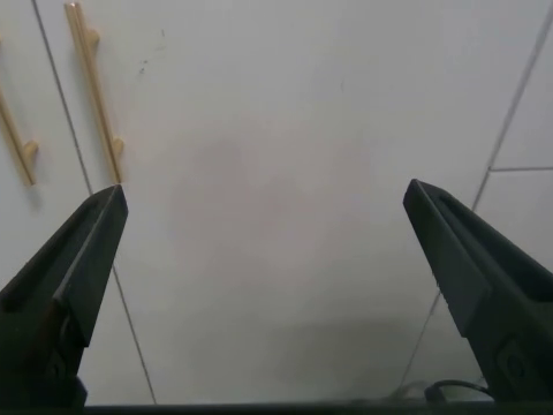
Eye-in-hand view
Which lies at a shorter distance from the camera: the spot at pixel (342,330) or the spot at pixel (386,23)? the spot at pixel (386,23)
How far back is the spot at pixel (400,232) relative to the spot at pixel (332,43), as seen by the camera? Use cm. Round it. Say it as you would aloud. twelve centimetres
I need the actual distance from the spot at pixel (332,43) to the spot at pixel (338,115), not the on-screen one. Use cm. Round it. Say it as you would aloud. six centimetres
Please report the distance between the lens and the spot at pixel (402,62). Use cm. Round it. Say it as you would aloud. thirty-one centimetres
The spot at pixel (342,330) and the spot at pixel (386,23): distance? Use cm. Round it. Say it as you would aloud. thirty-eight centimetres
